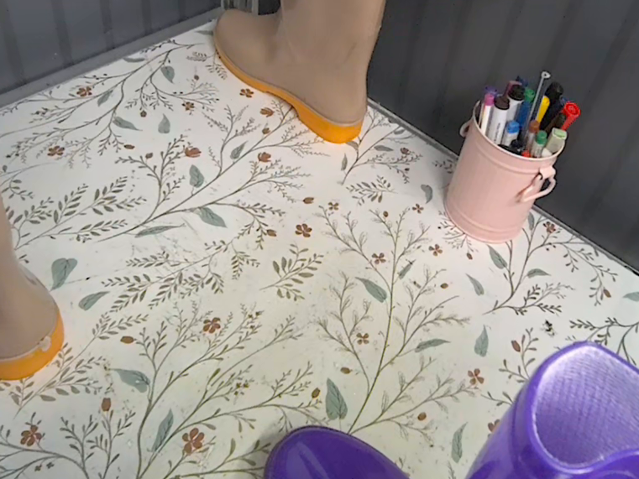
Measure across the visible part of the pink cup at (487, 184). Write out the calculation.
Actual size ≈ 8.6 cm
Endpoints: (455, 169), (533, 206)
Size in pixels = √((533 - 455)² + (206 - 169)²) = 86 px
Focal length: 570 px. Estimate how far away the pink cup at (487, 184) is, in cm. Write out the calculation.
Distance from the camera = focal length · actual size / size in pixels = 570 · 8.6 / 86 = 57.0 cm
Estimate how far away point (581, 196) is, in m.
0.69
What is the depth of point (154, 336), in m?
0.45
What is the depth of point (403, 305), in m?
0.52
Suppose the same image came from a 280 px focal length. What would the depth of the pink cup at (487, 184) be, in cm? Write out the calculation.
Distance from the camera = focal length · actual size / size in pixels = 280 · 8.6 / 86 = 28.0 cm
